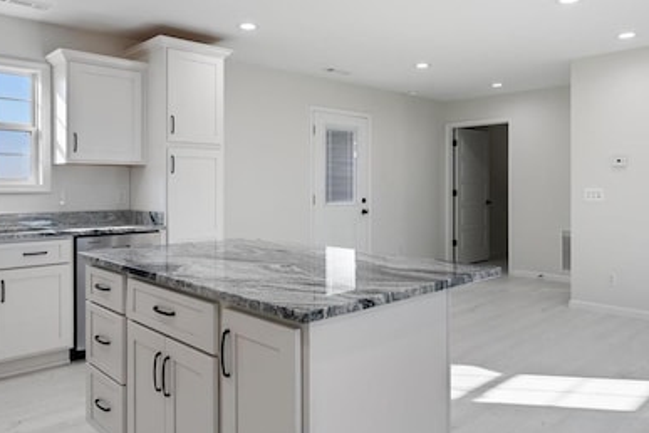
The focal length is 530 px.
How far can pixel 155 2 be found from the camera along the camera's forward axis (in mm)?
3608

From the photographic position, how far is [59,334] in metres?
3.64

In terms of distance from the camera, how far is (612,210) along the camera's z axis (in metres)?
5.00

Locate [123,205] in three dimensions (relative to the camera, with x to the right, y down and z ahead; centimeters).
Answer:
(-173, -10, 454)

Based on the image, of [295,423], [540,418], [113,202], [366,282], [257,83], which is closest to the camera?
[295,423]

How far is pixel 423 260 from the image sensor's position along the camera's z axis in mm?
2108

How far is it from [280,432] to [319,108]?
5.02m

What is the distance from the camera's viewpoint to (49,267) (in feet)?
11.8

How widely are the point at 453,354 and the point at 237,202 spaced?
8.73 ft

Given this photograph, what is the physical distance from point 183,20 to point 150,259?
97.6 inches

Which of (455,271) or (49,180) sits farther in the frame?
(49,180)

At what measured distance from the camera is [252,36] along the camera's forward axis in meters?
4.44

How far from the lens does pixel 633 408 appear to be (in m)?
2.92

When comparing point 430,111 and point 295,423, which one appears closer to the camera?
point 295,423

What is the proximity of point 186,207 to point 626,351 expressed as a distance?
3.50 metres

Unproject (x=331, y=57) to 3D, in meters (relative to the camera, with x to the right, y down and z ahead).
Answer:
(0.07, -1.58, 5.20)

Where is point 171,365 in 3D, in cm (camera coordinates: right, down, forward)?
(-54, 52, 189)

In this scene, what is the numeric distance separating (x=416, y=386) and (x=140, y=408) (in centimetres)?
111

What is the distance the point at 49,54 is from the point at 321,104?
2965mm

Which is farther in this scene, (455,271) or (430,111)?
(430,111)

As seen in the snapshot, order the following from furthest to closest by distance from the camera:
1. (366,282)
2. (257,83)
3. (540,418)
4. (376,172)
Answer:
(376,172) > (257,83) > (540,418) > (366,282)

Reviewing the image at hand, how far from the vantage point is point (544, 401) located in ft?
9.88

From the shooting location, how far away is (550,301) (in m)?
5.56
